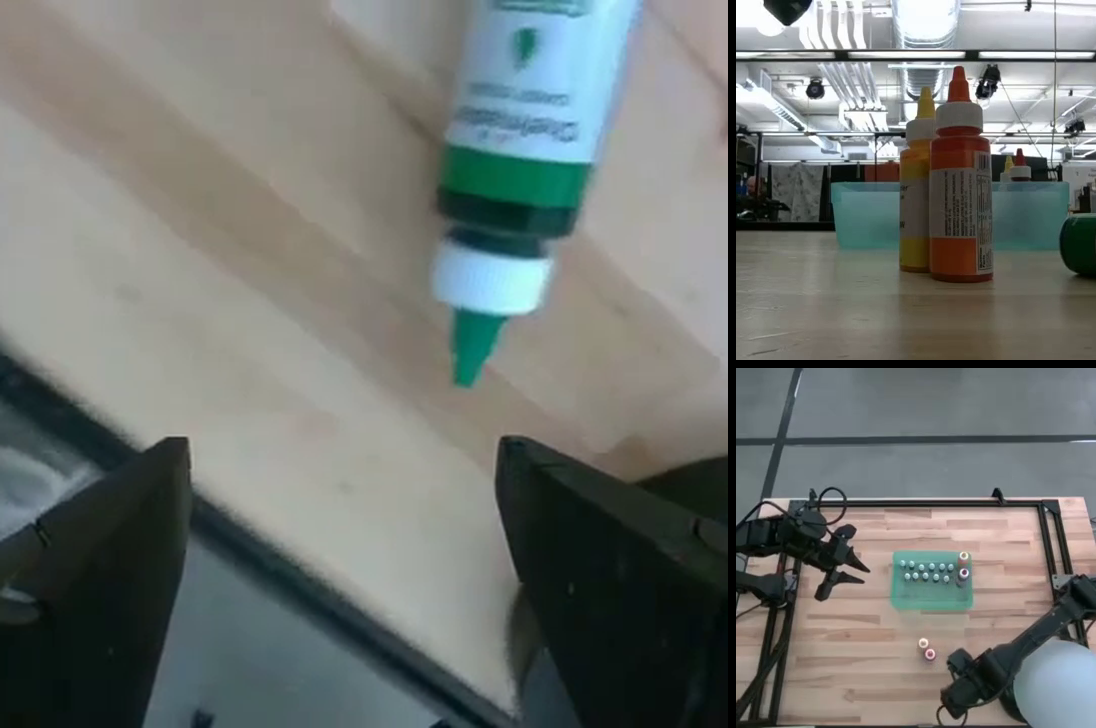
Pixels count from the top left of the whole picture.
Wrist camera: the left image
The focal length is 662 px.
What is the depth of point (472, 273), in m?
0.152
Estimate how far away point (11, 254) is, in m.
0.201
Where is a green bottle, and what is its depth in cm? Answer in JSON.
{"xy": [521, 140], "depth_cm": 13.5}
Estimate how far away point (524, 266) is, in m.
0.149
